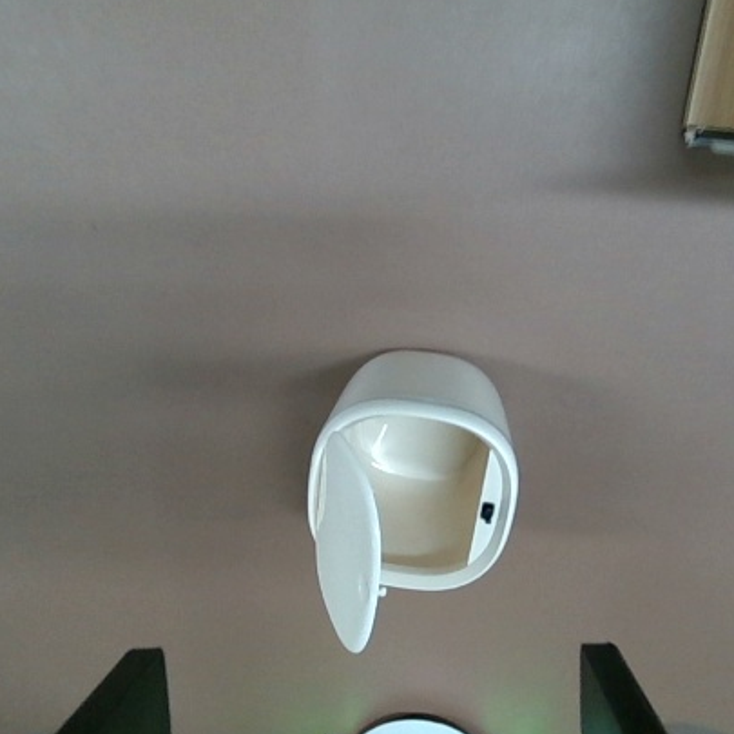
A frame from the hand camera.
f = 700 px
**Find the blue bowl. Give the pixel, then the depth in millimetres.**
This photo doesn't show any blue bowl.

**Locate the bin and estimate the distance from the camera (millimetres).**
column 417, row 477, 527 millimeters

